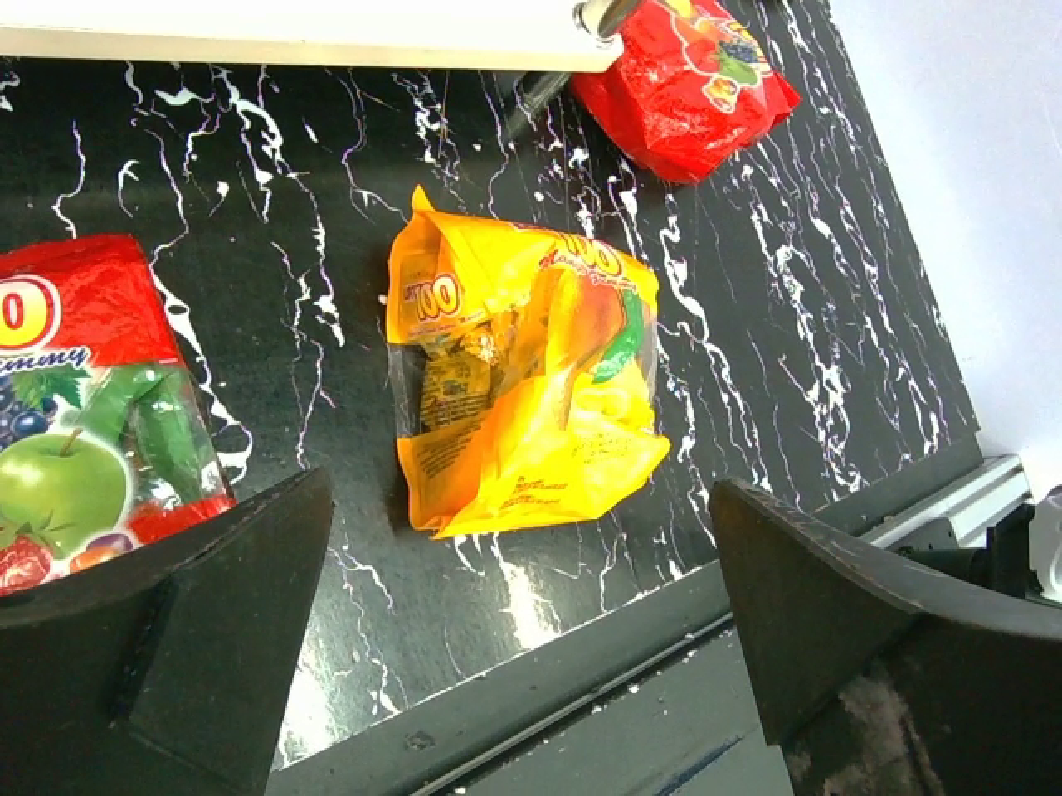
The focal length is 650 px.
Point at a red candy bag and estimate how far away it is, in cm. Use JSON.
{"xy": [691, 92], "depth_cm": 41.7}
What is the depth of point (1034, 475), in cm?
69.6
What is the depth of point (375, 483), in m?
0.311
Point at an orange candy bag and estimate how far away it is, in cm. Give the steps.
Location: (521, 327)
Endpoints: (515, 224), (537, 527)
Apparent size = √((537 - 515)² + (527 - 224)²) = 304 px
Physical size ≈ 14.2 cm
Distance = focal length · physical size / apparent size = 650 · 14.2 / 304 = 30.4 cm
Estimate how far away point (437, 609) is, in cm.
31.4
